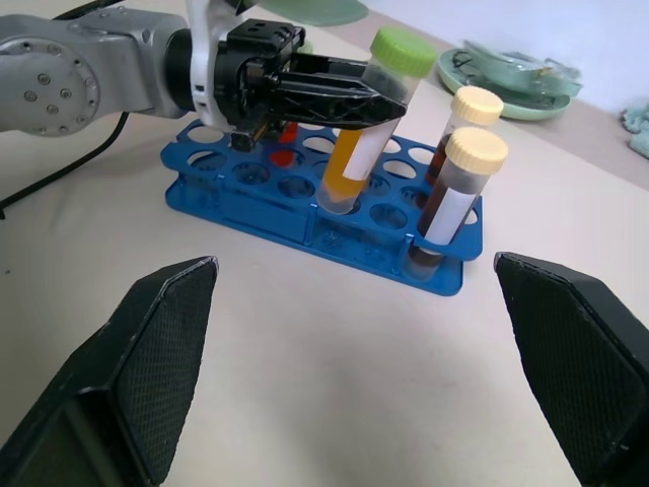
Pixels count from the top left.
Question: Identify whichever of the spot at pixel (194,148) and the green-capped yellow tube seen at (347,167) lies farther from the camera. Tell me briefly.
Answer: The spot at pixel (194,148), I'd say.

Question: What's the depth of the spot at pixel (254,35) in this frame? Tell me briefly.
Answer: Estimated at 21.8 cm.

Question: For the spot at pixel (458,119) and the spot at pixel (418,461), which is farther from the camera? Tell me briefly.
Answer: The spot at pixel (458,119), by depth.

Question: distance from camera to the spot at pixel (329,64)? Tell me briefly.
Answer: About 24.3 cm.

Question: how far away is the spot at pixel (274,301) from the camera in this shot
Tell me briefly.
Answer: Looks like 27.2 cm.

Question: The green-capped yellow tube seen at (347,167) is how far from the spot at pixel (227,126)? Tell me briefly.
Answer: ~7.7 cm

